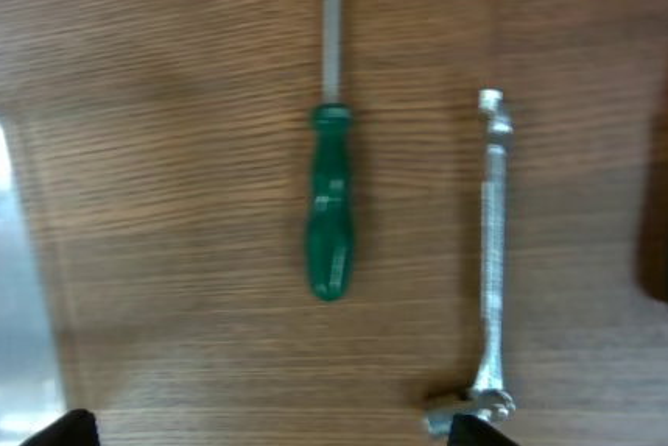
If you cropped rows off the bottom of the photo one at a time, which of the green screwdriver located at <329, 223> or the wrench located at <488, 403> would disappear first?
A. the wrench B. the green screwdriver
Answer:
A.
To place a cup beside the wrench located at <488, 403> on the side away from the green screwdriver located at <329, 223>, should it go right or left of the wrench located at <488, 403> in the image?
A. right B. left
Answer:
A.
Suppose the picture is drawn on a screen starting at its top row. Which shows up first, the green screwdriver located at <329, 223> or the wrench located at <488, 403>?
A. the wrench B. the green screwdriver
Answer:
B.
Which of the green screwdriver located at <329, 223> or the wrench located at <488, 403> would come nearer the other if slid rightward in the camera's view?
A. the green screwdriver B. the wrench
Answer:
A.
